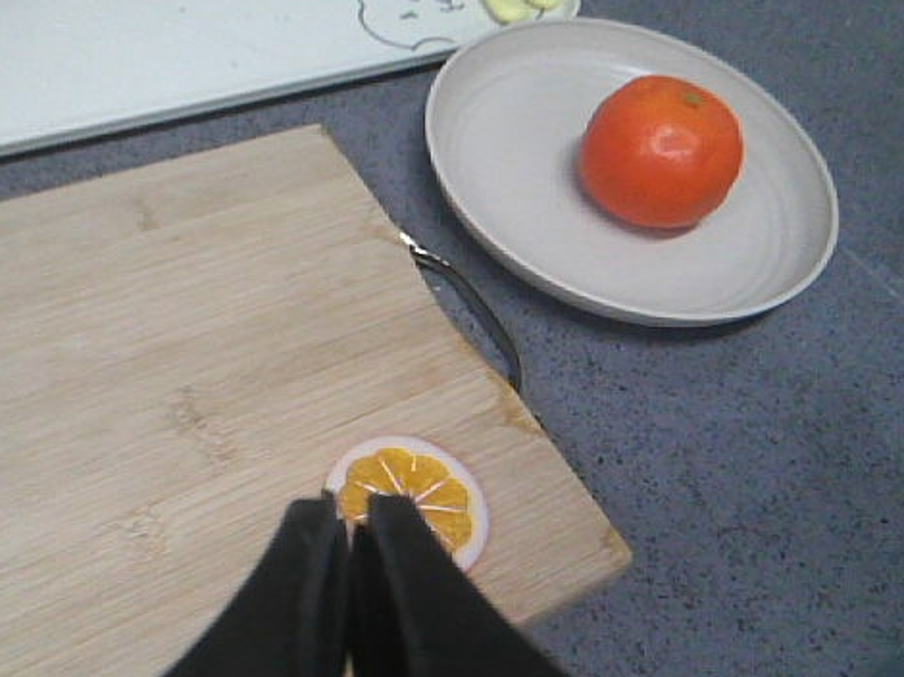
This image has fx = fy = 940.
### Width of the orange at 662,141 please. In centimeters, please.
Around 6.9 cm across.

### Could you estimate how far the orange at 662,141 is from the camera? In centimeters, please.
Roughly 41.4 cm.

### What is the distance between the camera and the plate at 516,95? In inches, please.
Somewhere near 19.3 in.

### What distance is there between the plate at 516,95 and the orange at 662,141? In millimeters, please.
approx 100 mm

